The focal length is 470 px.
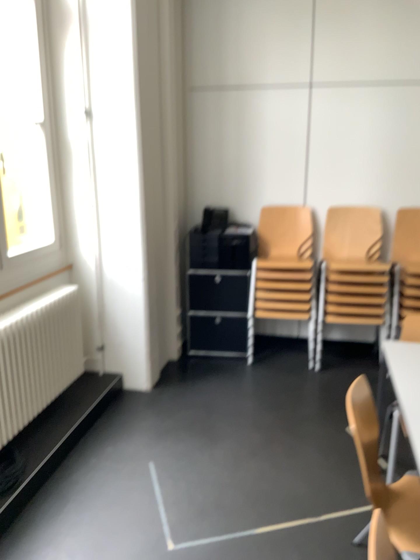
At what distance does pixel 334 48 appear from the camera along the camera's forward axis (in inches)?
140

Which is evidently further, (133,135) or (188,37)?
(188,37)

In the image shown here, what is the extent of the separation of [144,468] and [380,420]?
4.01 feet

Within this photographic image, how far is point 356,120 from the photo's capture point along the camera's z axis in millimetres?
3646

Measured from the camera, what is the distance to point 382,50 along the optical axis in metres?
3.50

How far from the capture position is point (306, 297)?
11.6ft

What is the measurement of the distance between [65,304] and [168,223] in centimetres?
104

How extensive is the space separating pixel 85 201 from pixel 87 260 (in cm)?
40

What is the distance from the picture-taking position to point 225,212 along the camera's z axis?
4039 mm

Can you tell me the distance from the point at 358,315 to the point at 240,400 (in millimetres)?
1194

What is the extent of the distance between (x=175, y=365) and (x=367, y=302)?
5.11 ft

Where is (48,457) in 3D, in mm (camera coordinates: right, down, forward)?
(-816, 929, 2393)

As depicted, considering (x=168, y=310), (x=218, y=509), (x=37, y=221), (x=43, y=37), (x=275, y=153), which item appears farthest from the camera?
(x=275, y=153)

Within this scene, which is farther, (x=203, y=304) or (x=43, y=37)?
(x=203, y=304)

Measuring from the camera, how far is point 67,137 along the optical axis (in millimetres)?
2971

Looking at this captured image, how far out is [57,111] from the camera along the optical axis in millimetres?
2877

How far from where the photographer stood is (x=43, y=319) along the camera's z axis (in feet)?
8.48

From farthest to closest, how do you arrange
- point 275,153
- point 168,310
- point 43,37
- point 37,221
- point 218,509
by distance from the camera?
point 275,153
point 168,310
point 37,221
point 43,37
point 218,509

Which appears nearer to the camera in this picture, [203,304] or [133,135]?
[133,135]

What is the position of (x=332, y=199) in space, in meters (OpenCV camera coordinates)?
(1.00, -0.61, 3.84)

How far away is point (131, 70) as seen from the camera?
2.86 meters

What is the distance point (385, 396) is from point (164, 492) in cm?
121

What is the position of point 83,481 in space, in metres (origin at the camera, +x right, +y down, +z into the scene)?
(-0.63, 1.04, 2.36)
